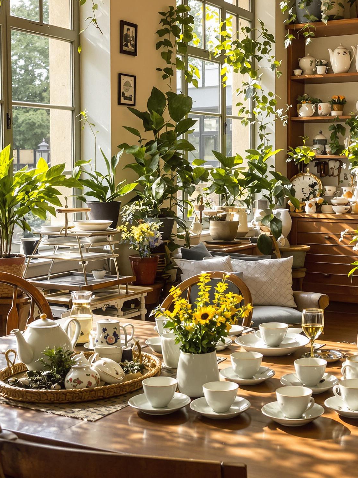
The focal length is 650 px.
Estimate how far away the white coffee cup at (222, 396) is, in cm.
154.6
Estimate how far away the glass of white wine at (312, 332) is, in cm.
188.5
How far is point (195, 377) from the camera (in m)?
1.690
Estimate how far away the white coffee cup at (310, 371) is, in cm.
173.6
